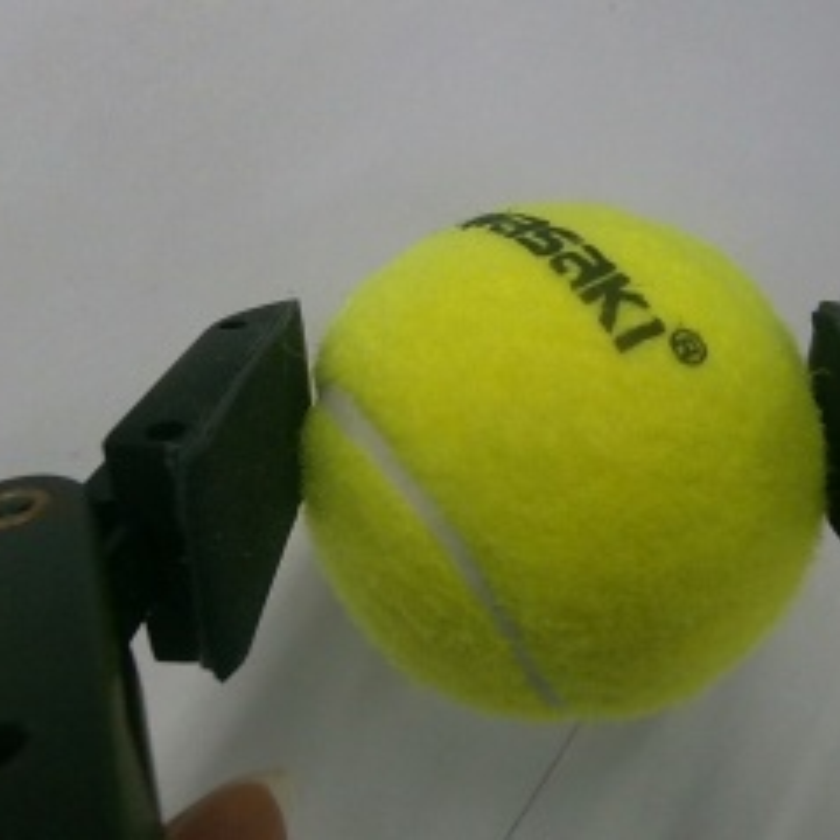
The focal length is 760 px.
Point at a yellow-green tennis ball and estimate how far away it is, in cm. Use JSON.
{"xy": [561, 439], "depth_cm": 6.6}
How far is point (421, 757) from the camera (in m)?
0.13
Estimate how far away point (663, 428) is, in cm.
6.7
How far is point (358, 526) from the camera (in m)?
0.08
